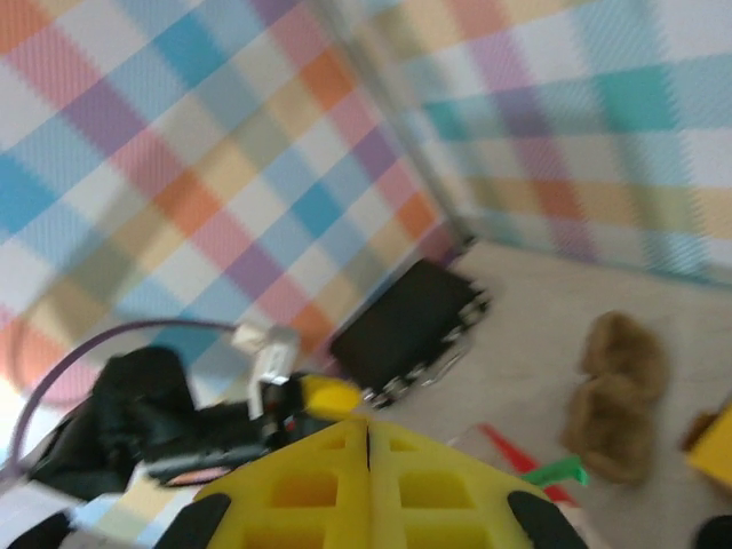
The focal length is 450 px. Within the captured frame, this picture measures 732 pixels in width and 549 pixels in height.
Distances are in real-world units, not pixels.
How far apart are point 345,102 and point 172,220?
398mm

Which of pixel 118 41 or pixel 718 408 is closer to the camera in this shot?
pixel 718 408

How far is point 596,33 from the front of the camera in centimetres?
51.7

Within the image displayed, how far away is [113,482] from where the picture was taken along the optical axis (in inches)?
14.66

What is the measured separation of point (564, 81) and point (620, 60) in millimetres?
82

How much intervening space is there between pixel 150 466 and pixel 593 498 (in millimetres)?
504

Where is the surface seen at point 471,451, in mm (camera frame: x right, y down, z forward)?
(102, 160, 409)

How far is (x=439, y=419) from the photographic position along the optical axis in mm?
750

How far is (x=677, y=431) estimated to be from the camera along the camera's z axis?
1.781 ft

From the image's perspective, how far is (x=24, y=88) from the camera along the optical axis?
622 mm

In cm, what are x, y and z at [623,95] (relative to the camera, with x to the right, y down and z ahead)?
(32.5, -22.3, 55.0)

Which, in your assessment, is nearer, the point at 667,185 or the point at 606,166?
the point at 667,185

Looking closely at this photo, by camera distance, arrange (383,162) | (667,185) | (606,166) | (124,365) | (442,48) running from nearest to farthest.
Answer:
(124,365)
(667,185)
(606,166)
(442,48)
(383,162)

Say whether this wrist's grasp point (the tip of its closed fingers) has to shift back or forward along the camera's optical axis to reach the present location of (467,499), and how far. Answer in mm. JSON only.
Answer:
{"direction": "back", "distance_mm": 26}

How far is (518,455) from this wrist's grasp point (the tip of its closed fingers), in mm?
340

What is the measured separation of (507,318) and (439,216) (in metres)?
0.336

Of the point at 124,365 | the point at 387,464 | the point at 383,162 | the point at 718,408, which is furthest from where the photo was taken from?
the point at 383,162

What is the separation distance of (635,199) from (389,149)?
479 millimetres

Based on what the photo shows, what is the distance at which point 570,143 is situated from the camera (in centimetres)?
66.8

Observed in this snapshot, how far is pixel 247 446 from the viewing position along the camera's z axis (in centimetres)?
39.2

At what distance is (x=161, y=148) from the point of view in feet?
2.383

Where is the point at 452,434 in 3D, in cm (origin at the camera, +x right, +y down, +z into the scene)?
(14.7, 25.3, 71.8)

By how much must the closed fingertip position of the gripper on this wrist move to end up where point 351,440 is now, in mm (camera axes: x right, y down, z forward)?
(-3, -6, -12)

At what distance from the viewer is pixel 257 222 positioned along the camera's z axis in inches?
33.02

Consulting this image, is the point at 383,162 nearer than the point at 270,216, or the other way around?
the point at 270,216

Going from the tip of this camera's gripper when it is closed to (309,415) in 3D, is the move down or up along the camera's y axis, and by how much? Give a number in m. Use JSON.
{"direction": "down", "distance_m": 0.084}

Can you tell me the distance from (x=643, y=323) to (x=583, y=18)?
16.92 inches
